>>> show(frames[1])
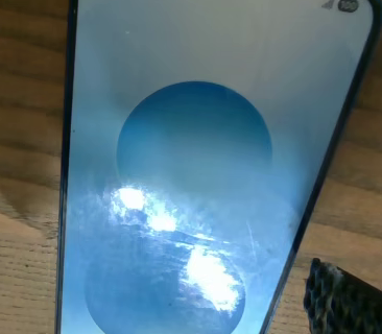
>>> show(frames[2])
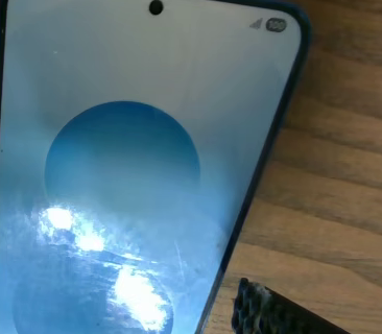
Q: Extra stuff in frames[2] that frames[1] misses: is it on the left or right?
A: right
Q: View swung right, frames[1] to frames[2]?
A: yes
